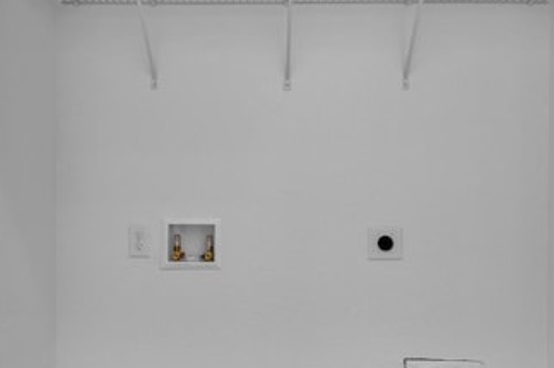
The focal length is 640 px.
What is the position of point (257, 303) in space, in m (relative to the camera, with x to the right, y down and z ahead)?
(-0.07, 0.42, 2.25)

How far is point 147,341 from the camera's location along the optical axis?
225 centimetres

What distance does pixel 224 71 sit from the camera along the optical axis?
224 cm

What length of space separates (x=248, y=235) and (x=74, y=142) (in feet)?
2.28

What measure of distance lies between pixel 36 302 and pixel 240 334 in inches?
27.2

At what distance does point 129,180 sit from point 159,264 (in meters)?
0.31

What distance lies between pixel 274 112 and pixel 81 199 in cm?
75

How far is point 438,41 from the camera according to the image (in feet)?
7.28

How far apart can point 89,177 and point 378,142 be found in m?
1.02

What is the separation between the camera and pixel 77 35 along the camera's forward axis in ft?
7.36

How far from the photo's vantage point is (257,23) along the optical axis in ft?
7.31

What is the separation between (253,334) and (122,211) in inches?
25.0

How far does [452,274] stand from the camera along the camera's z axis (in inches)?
87.9

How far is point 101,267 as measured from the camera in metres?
2.25

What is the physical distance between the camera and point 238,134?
2.24m

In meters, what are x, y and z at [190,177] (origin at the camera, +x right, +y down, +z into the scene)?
(-0.30, -0.02, 2.25)

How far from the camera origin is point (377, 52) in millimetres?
2222

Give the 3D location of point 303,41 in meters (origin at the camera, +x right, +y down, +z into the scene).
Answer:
(0.09, -0.50, 2.22)
